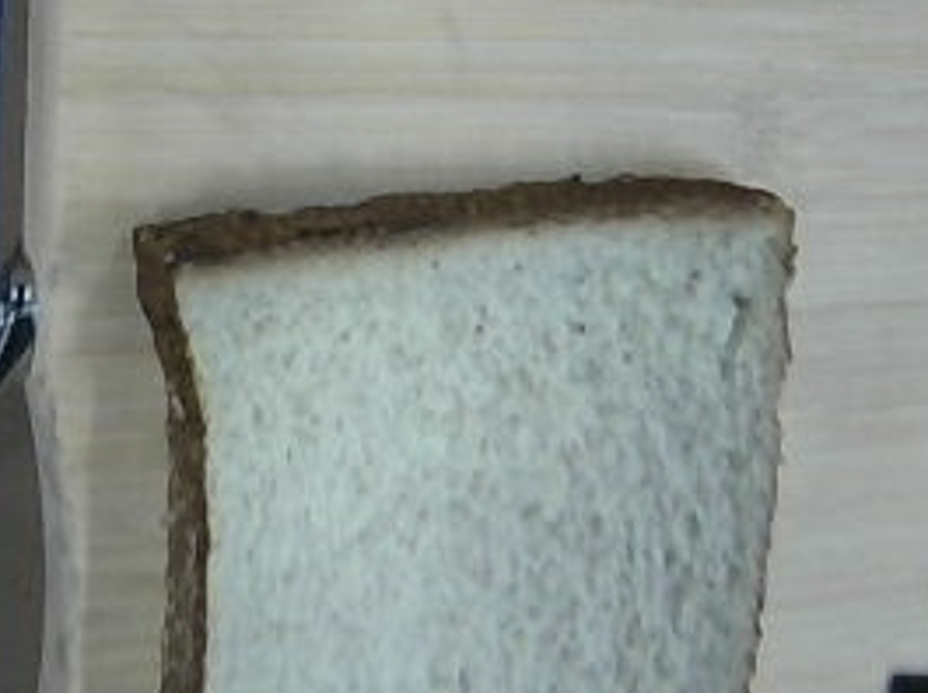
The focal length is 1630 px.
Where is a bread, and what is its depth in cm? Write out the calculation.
Location: (478, 418)
Opposite edges: (168, 595), (762, 562)
Apparent span = √((762 - 168)² + (595 - 562)²) = 595 px
Real span ≈ 10.0 cm
Depth = focal length × real span / apparent span = 1630 × 10.0 / 595 = 27.4 cm
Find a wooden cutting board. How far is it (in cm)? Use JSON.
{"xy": [260, 33], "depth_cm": 24.2}
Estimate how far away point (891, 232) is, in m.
0.287
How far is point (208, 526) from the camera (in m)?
0.240
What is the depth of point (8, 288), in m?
0.242
